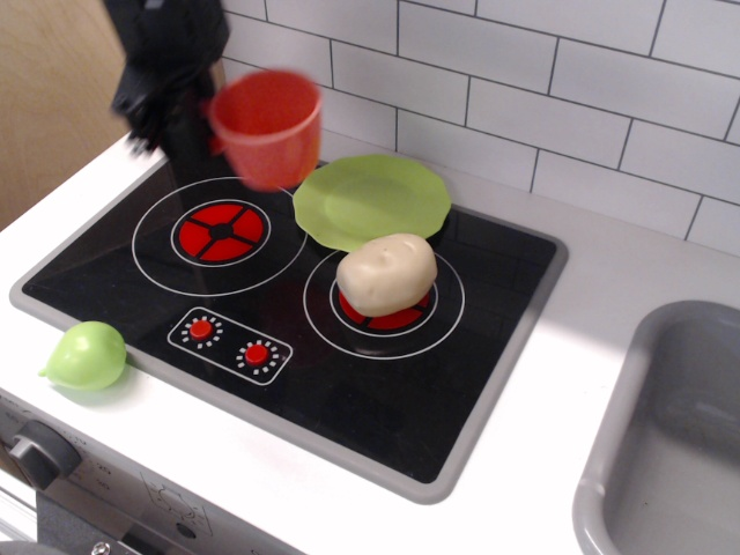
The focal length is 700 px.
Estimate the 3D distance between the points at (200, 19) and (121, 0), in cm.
3.6
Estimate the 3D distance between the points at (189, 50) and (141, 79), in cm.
2.6
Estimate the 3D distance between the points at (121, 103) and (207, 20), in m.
0.055
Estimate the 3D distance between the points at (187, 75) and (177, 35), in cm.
5.0
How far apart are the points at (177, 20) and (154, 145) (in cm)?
6.0
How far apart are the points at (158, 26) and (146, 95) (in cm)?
3.3
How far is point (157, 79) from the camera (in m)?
0.333
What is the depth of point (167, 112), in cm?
35.5
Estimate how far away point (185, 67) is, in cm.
33.7
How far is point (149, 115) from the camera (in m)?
0.346
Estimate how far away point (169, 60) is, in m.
0.341
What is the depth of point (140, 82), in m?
0.332
